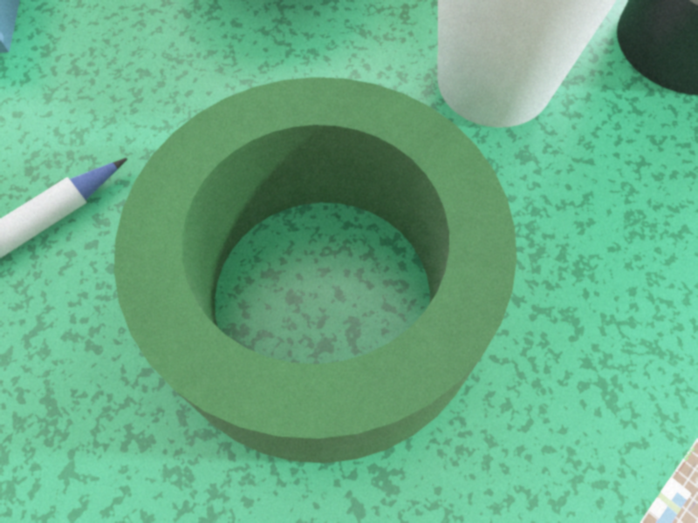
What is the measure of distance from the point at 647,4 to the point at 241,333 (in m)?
0.20

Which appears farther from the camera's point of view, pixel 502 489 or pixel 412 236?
pixel 412 236

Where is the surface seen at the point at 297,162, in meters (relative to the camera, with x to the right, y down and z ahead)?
(-0.017, -0.033, 0.212)

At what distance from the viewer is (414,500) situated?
19.4cm

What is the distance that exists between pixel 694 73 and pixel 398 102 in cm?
13.4

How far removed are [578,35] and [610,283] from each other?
0.09 m

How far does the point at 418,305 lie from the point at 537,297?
42 mm

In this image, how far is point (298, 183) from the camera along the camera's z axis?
22.4 centimetres

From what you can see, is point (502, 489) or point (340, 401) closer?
point (340, 401)

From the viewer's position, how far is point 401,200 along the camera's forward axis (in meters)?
0.21

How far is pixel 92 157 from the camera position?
0.25m

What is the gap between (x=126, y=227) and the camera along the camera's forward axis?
0.18 meters

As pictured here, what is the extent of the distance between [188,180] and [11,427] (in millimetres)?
101

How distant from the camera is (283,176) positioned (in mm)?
217

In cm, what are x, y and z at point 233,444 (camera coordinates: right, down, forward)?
(-3.7, 5.9, 20.1)

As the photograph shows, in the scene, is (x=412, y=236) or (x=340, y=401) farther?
(x=412, y=236)

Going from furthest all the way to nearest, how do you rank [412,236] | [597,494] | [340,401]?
1. [412,236]
2. [597,494]
3. [340,401]

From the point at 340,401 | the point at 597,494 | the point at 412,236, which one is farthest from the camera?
the point at 412,236

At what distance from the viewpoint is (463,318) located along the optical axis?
0.551 feet

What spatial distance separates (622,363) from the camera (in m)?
0.21

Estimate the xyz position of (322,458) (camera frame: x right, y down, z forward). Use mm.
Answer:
(-8, 59, 187)

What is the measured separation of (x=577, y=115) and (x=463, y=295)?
12.5 cm

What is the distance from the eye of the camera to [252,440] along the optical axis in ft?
0.57
